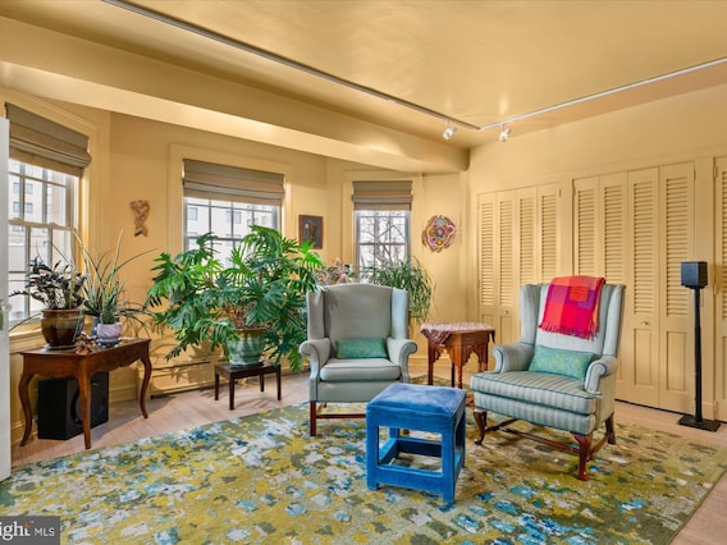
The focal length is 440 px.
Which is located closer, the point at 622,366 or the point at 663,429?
the point at 663,429

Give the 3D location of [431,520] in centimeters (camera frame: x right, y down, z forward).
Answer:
(32, 117, 207)

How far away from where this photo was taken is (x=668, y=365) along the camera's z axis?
368cm

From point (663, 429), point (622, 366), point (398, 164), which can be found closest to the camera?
point (663, 429)

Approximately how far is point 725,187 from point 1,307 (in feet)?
16.7

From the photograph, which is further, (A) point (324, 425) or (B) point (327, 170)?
(B) point (327, 170)

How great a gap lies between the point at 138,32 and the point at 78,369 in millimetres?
2188

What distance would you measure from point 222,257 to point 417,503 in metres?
3.47

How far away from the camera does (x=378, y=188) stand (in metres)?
5.52

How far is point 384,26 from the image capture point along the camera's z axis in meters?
2.68

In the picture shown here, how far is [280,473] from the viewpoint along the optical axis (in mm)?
2592

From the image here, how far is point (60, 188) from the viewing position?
3.74 m

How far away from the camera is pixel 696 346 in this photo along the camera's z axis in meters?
3.35

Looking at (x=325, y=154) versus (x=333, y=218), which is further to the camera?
(x=333, y=218)

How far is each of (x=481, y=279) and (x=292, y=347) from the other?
233cm

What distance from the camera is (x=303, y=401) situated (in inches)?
160

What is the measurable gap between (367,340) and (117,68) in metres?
2.61

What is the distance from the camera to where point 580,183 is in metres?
4.24

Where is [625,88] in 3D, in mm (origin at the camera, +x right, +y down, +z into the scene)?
(2106, -1477, 3462)

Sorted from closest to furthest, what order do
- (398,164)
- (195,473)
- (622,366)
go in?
(195,473)
(622,366)
(398,164)

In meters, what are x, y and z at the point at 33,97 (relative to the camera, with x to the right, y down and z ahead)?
(-2.41, -1.28, 3.34)

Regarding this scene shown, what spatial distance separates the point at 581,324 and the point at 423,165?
276cm

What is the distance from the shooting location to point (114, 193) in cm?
412
